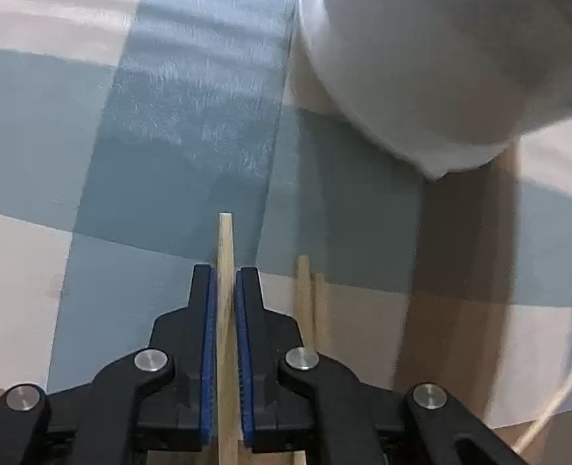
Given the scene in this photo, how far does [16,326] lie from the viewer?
12.1 cm

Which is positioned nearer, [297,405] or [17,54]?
[297,405]

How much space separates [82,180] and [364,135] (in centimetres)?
11.4

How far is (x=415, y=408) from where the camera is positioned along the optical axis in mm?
69

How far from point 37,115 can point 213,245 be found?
8.3 centimetres

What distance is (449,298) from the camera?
0.577ft

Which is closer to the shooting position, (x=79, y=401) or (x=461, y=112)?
(x=79, y=401)

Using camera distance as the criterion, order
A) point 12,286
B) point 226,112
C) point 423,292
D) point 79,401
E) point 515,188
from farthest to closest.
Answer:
point 515,188
point 423,292
point 226,112
point 12,286
point 79,401

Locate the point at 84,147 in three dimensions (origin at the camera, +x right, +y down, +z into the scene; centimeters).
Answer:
(-7.3, -3.0, 13.4)

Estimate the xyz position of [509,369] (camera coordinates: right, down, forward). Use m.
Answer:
(0.120, 0.075, 0.187)

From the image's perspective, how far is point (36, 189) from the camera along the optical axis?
5.04 inches

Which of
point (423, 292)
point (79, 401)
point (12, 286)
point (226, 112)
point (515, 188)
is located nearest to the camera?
point (79, 401)

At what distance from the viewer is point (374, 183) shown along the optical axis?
0.548ft

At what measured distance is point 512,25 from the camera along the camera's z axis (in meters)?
0.079

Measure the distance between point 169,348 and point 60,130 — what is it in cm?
9.7

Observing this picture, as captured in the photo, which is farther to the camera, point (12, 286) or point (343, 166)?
point (343, 166)

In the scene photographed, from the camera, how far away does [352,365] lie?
0.158 meters

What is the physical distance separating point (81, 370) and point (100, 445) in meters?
0.086

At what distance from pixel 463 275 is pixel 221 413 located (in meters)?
0.121

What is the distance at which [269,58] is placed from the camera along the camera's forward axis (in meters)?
0.158

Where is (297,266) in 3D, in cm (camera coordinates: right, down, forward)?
(0.4, 1.3, 15.4)

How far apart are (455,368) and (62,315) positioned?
6.63 inches

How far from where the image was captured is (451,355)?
0.175 metres
